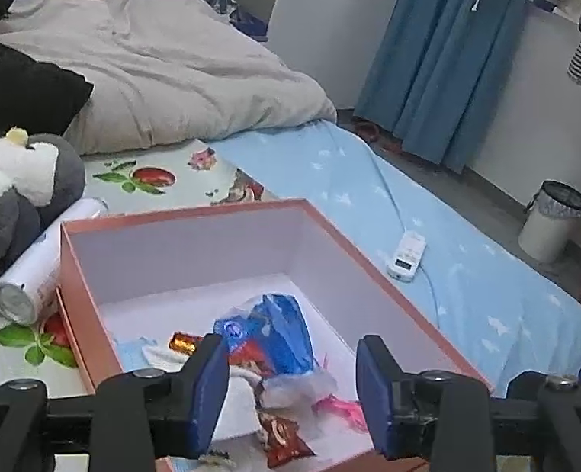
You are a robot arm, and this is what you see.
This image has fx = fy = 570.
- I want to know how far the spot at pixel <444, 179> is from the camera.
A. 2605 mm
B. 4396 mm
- A. 2605 mm
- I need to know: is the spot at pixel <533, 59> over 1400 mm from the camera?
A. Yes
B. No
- A. Yes
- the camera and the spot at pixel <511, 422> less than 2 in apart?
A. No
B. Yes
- A. No
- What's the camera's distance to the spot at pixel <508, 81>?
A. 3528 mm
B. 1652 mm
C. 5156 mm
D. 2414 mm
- D. 2414 mm
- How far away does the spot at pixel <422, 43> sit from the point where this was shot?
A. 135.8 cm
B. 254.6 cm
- B. 254.6 cm
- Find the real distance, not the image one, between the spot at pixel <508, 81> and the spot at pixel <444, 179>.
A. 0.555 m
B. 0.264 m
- A. 0.555 m
